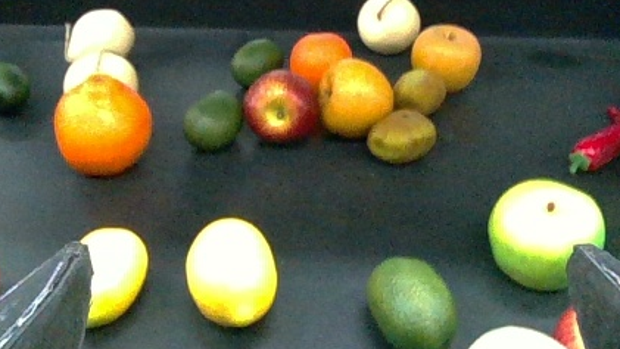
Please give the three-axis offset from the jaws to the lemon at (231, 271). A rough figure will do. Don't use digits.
Left: two inches / down: nine inches / forward: ten inches.

